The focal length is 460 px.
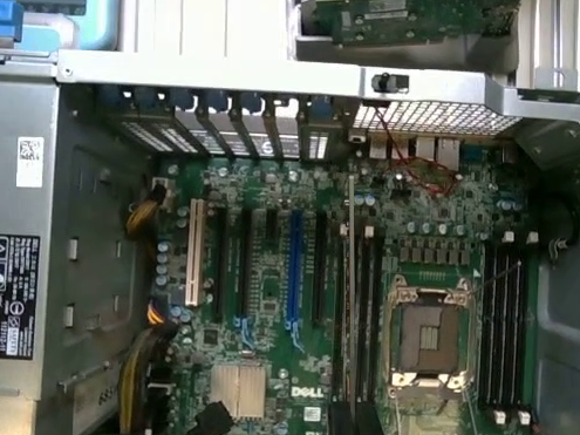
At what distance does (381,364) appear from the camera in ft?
1.233

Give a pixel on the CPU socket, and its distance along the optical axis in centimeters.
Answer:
(424,337), 37.7 centimeters

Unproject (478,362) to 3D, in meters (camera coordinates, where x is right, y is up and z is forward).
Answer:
(0.160, -0.123, 0.374)

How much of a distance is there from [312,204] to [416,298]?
4.64 inches

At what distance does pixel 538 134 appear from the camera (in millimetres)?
305

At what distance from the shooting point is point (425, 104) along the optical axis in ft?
0.967

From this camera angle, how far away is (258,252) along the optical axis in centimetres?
38.8

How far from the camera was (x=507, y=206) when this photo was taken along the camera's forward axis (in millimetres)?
376

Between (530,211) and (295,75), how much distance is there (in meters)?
0.255

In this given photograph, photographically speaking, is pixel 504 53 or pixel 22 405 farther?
pixel 504 53

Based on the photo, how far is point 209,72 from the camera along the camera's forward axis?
0.799ft

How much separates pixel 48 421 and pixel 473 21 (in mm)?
395

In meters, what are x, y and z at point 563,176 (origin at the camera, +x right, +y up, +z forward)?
(0.214, 0.032, 0.350)

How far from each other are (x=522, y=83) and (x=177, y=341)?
37.9cm

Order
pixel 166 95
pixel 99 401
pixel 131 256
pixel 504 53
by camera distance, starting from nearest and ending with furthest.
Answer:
pixel 166 95
pixel 99 401
pixel 131 256
pixel 504 53

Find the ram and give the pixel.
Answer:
(350,297)

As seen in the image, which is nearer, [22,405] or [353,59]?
[22,405]

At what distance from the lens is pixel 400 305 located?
379 millimetres

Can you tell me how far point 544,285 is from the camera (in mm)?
373
